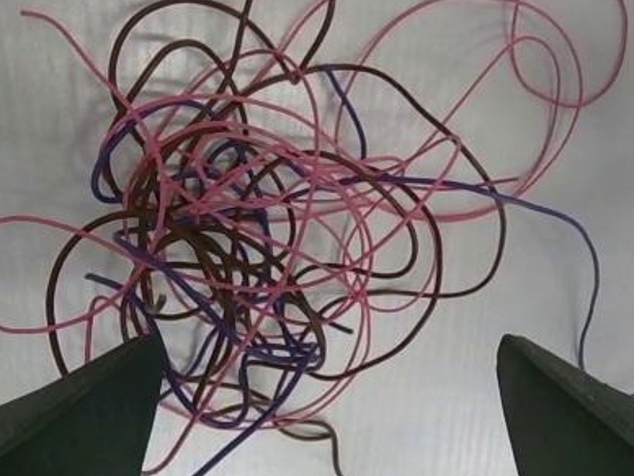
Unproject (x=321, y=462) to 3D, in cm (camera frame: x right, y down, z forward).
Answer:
(0.0, 9.0, 25.0)

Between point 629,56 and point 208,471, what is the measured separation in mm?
234

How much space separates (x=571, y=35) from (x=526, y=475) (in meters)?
0.18

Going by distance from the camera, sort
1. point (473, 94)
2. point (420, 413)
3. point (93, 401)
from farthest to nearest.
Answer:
1. point (420, 413)
2. point (473, 94)
3. point (93, 401)

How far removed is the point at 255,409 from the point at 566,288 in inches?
5.82

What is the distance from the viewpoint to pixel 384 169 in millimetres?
225

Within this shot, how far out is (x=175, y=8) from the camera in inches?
7.27

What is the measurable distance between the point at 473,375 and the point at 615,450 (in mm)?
191

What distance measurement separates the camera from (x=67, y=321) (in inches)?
7.61

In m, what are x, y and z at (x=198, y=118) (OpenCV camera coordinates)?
(-0.037, -0.035, 0.192)

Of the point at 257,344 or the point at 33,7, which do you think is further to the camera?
the point at 257,344

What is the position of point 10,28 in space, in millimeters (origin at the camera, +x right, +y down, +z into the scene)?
(-81, -55, 169)

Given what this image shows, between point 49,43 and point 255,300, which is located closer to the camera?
point 49,43

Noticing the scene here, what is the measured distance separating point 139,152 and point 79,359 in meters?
0.07

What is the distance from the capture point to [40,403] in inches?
3.86

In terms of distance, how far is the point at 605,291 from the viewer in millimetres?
292

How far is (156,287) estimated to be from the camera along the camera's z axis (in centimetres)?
20.2

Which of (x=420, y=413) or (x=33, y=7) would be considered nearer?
(x=33, y=7)

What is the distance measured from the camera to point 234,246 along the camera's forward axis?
20.4 cm

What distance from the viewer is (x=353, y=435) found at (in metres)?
0.25

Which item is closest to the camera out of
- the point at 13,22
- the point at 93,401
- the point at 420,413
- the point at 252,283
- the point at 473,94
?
the point at 93,401

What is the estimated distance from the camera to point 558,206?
0.26m

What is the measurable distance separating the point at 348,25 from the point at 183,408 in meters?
0.14
